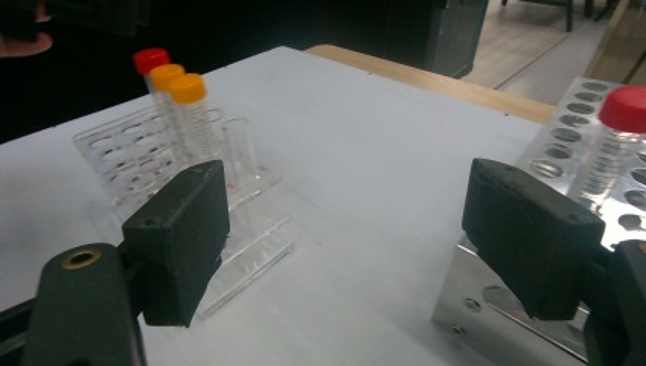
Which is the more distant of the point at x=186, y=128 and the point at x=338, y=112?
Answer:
point at x=338, y=112
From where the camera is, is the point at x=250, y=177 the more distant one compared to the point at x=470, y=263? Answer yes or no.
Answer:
yes
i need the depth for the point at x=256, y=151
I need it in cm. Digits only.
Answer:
35.2
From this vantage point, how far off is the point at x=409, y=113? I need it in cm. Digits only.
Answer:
39.9
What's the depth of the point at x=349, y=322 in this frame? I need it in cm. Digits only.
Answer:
20.6
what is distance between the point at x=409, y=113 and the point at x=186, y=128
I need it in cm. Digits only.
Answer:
27.2
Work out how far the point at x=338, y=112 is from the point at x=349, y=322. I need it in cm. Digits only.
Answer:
26.7
